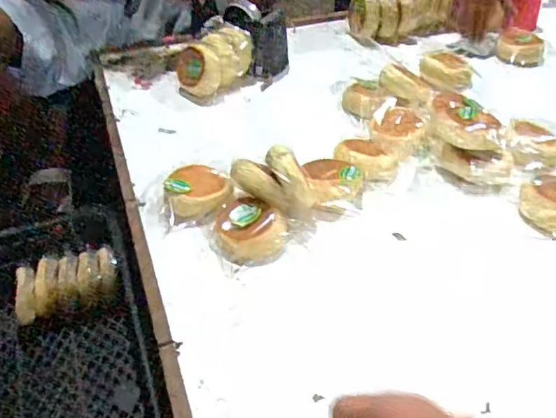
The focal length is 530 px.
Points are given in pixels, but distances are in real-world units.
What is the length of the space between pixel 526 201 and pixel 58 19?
88.3cm

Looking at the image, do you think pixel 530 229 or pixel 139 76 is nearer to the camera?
pixel 530 229

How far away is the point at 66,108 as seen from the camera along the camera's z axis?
3.383 feet

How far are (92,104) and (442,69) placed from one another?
0.682m

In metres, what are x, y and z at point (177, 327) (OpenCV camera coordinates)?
(-0.111, 0.130, 0.581)

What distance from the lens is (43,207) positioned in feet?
3.411

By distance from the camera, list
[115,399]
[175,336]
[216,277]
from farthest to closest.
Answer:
[115,399] → [216,277] → [175,336]

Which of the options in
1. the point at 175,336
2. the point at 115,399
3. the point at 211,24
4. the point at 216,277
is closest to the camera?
the point at 175,336

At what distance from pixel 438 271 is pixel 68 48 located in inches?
31.68

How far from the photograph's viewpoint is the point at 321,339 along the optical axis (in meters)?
0.594

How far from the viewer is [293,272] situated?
0.648 metres

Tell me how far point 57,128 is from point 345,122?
565mm

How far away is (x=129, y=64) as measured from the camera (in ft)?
3.322

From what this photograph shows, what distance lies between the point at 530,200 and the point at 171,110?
1.909 feet

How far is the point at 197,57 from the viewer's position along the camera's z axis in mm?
902

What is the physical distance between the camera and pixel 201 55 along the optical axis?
2.951 ft

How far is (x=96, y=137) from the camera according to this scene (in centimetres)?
108.9

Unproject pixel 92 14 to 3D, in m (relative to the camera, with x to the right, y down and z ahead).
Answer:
(-0.376, -0.394, 1.070)

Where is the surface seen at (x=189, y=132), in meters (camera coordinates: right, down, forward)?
(-0.144, -0.123, 0.855)

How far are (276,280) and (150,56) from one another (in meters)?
0.611

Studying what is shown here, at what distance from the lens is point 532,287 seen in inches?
25.03

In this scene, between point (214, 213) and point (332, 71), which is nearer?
point (214, 213)

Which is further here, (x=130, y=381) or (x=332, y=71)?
(x=332, y=71)
